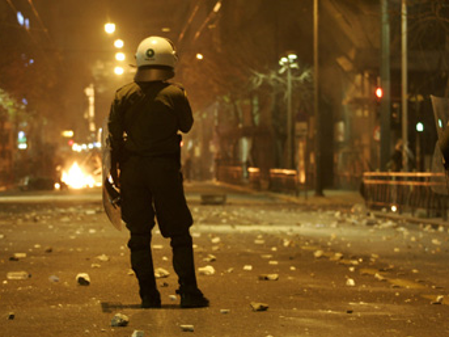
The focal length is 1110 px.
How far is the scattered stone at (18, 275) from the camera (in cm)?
1129.7
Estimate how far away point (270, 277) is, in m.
11.20
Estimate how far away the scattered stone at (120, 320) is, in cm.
762.5
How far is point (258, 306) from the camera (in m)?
8.54
